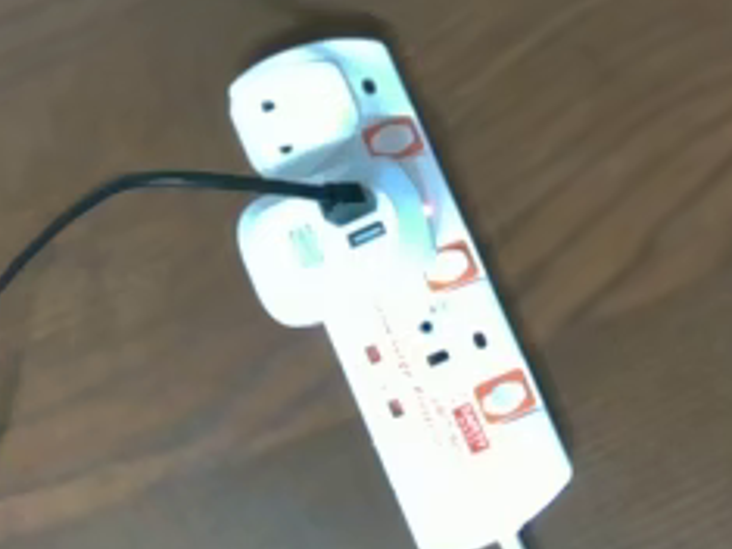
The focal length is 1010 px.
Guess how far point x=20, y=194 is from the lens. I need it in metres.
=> Roughly 0.440 metres from the viewpoint.
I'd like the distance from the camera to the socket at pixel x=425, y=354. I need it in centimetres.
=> It's roughly 38.9 centimetres from the lens.
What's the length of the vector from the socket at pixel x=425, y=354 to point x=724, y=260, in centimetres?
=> Somewhere around 12.6 centimetres.
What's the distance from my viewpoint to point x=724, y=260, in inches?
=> Maybe 16.1 inches.
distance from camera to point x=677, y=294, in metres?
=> Roughly 0.408 metres from the viewpoint.
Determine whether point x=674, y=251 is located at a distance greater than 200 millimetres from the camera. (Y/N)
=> Y
